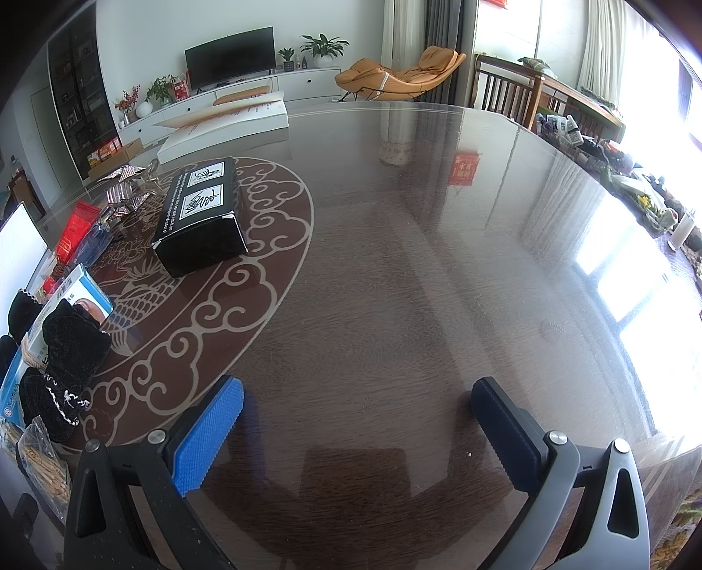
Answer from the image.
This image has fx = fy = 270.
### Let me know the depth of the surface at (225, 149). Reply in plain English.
From the lens, the surface at (225, 149) is about 283 mm away.

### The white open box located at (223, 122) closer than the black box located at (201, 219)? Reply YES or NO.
NO

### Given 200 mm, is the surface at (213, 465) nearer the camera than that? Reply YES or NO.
YES

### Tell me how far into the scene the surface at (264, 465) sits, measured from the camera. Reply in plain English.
The surface at (264, 465) is at a depth of 92 mm.

